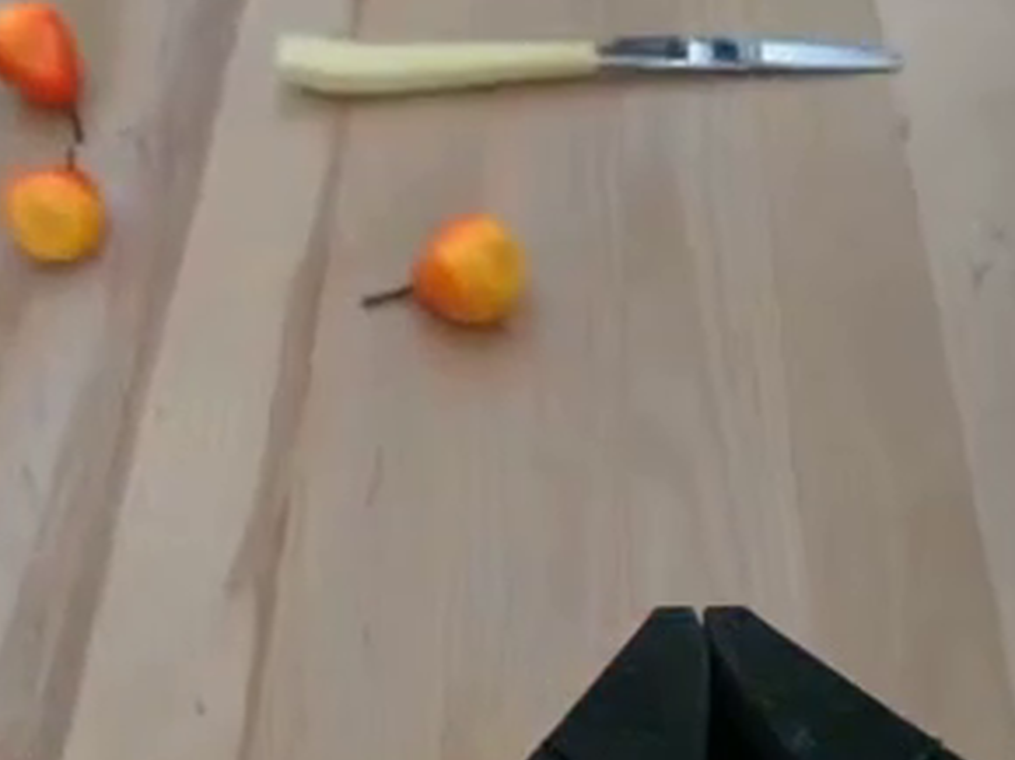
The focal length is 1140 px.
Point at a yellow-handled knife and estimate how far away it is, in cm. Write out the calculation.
Location: (351, 68)
Endpoints: (278, 64), (897, 64)
Span in pixels = 897 - 278 = 619 px
Physical span ≈ 21.4 cm
Depth = focal length × physical span / span in pixels = 1140 × 21.4 / 619 = 39.4 cm
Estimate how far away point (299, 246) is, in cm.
36.2
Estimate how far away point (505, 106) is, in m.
0.391
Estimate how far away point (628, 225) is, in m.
0.362
